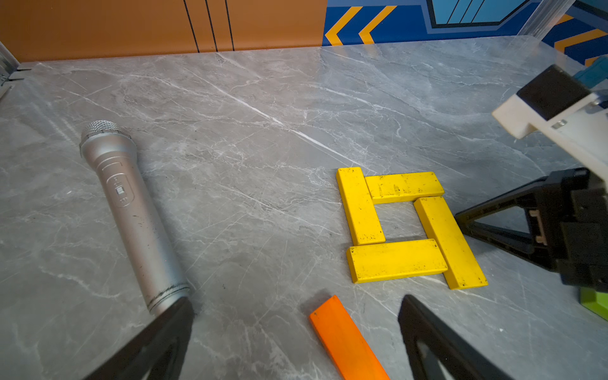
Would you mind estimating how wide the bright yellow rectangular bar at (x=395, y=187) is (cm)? 3.3
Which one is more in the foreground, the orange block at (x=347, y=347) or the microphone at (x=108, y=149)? orange block
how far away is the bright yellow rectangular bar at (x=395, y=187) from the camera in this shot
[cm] 25.0
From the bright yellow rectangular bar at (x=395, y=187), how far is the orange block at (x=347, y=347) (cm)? 16.2
